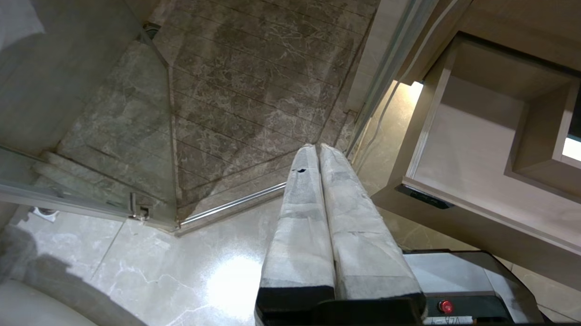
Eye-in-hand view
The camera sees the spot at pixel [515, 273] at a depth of 0.82 m.
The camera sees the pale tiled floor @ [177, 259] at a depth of 0.81 m.
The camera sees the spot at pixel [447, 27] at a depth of 0.63 m.
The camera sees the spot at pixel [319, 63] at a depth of 0.98 m.
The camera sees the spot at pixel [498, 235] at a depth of 0.55 m.
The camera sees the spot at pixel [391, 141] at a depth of 0.94 m.
